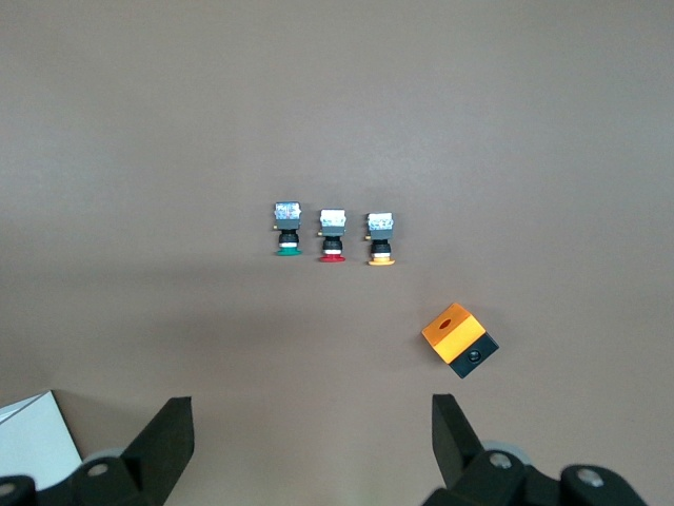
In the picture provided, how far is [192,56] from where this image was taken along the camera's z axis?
579mm

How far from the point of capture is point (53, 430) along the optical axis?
61.1cm

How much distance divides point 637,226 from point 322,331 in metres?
0.521

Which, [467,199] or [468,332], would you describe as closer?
[468,332]

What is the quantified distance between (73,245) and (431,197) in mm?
546

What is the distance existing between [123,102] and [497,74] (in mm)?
547

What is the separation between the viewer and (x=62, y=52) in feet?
1.881

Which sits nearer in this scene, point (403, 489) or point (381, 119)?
point (381, 119)

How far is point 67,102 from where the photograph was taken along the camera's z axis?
583 millimetres

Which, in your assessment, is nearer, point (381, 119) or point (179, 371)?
point (381, 119)

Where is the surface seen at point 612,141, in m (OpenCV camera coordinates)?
(0.415, -0.171, 0.613)

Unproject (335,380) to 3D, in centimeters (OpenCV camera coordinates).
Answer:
(-0.6, 20.1, 65.4)

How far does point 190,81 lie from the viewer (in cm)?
58.4

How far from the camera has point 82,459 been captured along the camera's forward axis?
2.142 ft

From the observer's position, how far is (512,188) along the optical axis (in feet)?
2.033

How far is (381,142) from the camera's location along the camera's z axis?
60.5cm

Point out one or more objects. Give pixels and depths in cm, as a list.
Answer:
- orange box (460, 337): 57.1 cm
- yellow button (379, 238): 60.2 cm

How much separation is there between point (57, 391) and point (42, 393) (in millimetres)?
22
